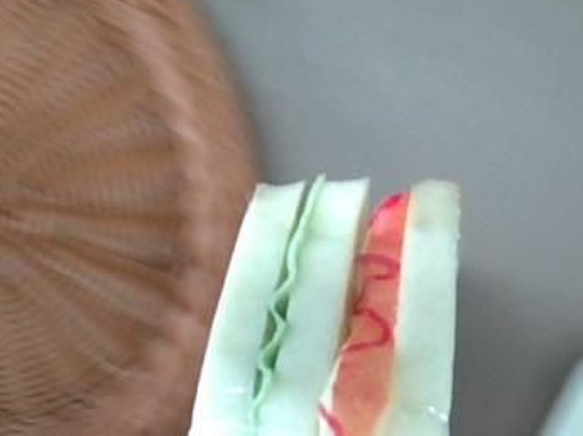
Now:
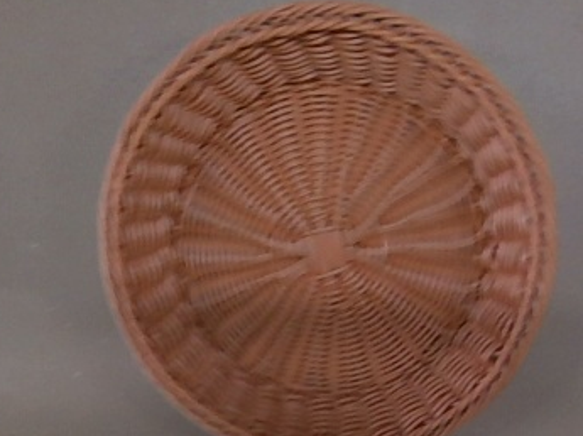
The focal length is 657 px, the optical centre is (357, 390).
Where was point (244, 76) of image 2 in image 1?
out of view
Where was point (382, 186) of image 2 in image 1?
[44, 133]
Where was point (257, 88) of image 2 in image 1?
out of view
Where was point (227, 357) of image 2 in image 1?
out of view
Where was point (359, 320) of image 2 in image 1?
out of view
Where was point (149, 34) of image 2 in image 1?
out of view
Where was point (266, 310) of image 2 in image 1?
out of view
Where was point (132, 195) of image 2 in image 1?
out of view
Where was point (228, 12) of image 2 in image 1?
out of view
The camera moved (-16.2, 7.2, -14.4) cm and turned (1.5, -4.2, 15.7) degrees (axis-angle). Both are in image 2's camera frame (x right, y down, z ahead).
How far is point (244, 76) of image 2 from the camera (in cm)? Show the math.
In image 1: out of view, so can't triangulate
Depth by eye ≈ 41.1 cm
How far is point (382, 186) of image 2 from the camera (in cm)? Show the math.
In image 1: (44, 133)
Lens distortion: small
Corrected for the turn = (44, 133) rotated by (-1.5, 4.2, -15.7) degrees = (51, 244)
Shift in x = 51 - 382 = -331 px
Pixels from centre = 51 - 357 = -306 px
Depth = (focal length * move right - pixels from centre * move ahead) / shift = (657 * (-16.2) - (-306) * (-14.4)) / (-331) = (-10643.4 - 4406.4) / (-331) = -15049.8 / (-331) = 45.5 cm
